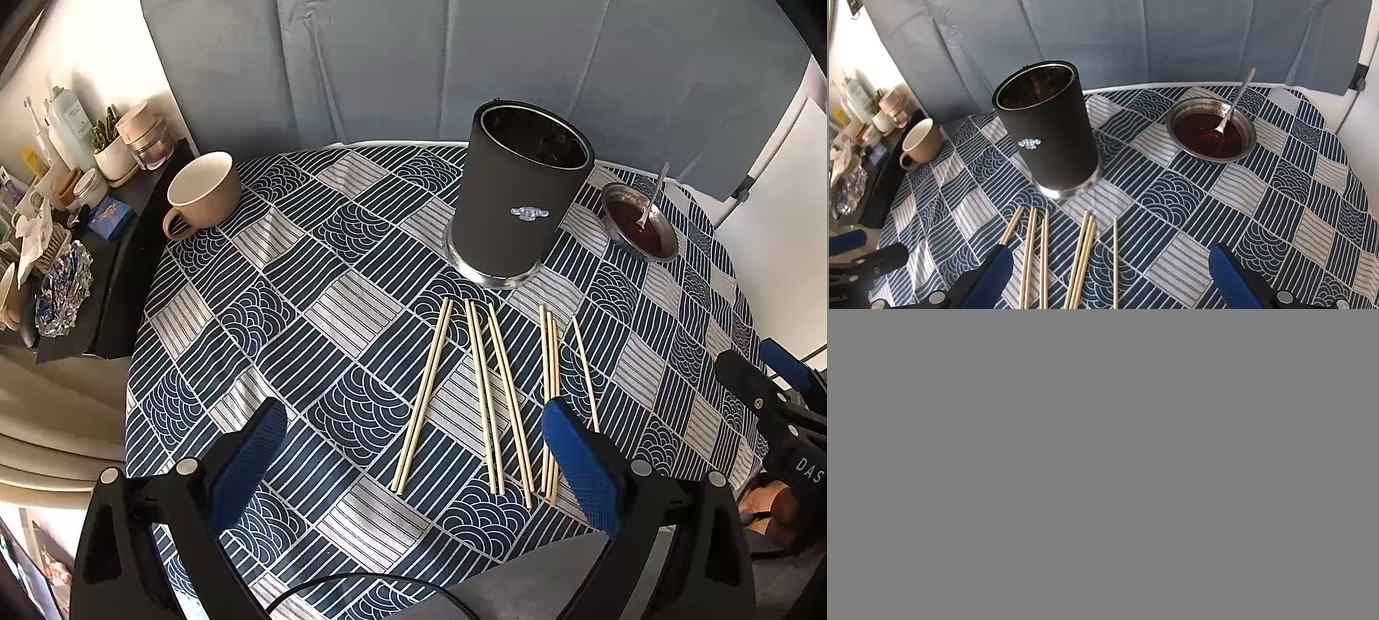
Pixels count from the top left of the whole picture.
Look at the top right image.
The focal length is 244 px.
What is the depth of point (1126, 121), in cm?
44.1
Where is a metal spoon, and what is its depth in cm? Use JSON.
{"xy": [1232, 105], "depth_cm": 36.9}
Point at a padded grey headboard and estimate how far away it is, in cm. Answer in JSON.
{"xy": [1128, 2], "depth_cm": 33.9}
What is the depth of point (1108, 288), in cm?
27.5
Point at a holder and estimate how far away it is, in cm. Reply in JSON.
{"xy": [1049, 136], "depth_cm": 27.3}
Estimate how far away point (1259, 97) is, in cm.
43.5
